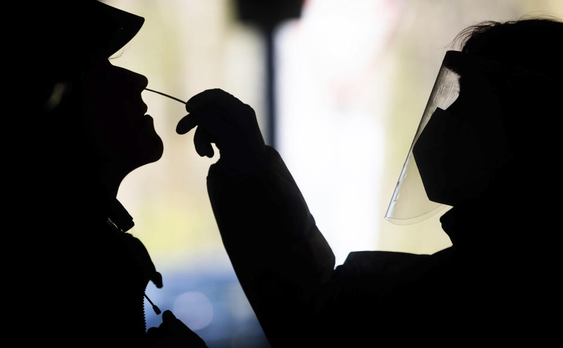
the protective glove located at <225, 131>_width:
3 inches.
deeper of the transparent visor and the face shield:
The transparent visor.
